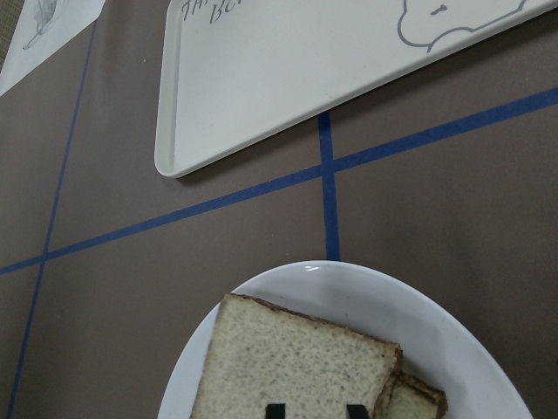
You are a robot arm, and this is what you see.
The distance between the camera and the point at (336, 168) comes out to eleven inches.
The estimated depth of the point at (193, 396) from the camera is ten inches.
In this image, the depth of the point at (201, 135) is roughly fifteen inches.
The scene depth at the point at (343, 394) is eight inches.
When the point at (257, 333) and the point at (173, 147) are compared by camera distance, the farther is the point at (173, 147).
